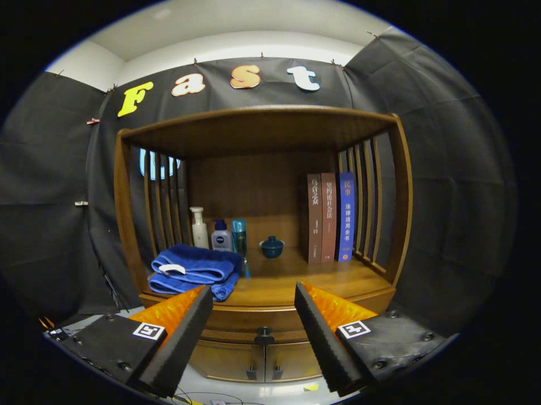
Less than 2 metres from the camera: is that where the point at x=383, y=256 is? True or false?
True.
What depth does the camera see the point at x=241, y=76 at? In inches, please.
Depth: 36.7 inches.
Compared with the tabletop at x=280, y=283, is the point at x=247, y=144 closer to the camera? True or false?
False.
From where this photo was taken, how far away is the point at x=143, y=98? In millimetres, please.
The camera is 850 millimetres from the point at x=143, y=98.
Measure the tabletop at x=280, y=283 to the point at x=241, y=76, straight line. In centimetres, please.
Close to 131.0 centimetres.
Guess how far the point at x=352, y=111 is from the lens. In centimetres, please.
Close to 25.7 centimetres.
